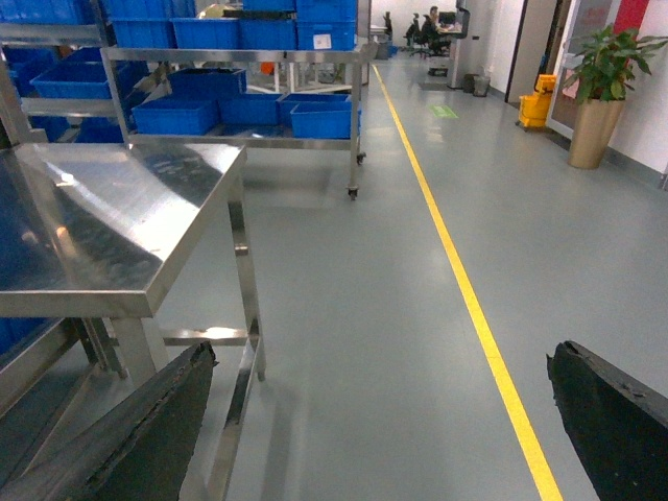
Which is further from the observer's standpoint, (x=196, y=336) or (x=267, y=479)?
(x=196, y=336)

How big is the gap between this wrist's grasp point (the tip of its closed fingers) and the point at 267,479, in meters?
1.184

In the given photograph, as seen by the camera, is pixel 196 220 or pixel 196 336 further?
pixel 196 336

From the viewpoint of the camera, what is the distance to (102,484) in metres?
0.060

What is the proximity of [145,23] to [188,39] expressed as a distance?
9.42 inches

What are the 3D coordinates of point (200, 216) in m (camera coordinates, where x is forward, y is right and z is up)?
(0.689, -0.232, 0.070)

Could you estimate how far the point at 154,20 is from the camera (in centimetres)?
234.2

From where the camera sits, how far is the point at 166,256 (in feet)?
1.834

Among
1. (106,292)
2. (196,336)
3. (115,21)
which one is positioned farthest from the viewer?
(115,21)

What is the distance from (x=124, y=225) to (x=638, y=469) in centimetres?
69.5

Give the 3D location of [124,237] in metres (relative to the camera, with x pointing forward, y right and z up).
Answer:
(0.609, -0.316, 0.032)

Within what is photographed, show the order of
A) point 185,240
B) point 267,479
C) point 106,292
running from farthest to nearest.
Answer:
1. point 267,479
2. point 185,240
3. point 106,292

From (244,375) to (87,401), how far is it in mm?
565

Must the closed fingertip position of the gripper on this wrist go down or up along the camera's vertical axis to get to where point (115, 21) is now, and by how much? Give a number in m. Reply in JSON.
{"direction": "up", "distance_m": 1.367}

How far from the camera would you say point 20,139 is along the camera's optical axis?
1.017 m

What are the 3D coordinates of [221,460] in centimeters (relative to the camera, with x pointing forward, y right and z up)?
(96.5, -27.8, -46.6)

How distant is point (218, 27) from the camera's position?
2381 mm

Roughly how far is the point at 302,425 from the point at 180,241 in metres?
0.857

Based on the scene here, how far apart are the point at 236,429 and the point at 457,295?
3.786ft

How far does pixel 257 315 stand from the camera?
1.278 m

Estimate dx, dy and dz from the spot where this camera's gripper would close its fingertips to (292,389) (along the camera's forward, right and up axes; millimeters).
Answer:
(1283, -172, -408)

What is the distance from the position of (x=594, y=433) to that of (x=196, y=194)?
0.755 meters

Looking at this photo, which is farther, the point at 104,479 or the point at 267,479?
the point at 267,479

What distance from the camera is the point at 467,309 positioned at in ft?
5.817

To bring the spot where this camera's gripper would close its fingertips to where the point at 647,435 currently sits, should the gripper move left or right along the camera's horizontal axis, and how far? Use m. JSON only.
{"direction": "right", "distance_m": 0.045}

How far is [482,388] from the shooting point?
139.6cm

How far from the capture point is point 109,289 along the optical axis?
0.495m
